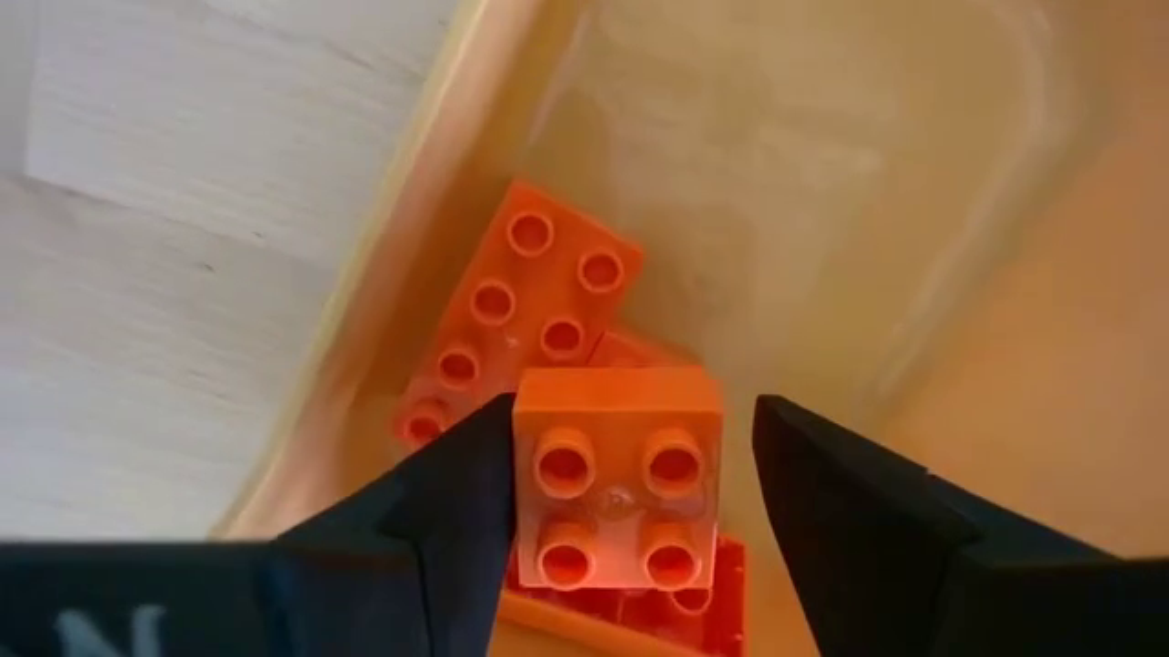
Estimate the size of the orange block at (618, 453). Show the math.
True size ~ 3.5 cm
Edge pixels: (618, 369), (618, 586)
Size in the image = 586 - 369 = 217 px
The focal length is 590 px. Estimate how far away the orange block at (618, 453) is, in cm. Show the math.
Distance = focal length * true size / size in the image = 590 * 3.5 / 217 = 9.5 cm
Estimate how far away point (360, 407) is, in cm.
15.9
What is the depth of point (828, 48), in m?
0.142
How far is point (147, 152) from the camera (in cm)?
13.9
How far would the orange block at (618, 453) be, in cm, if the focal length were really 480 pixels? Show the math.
Distance = focal length * true size / size in the image = 480 * 3.5 / 217 = 7.7 cm
